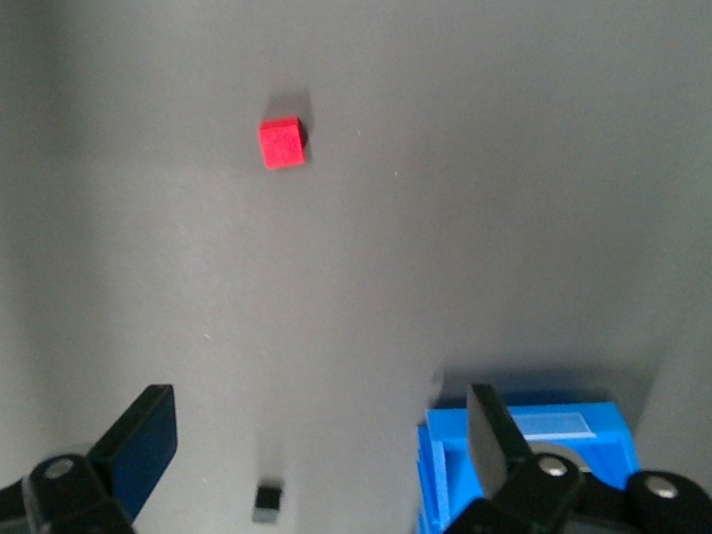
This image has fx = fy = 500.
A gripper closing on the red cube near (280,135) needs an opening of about 4.0 centimeters.
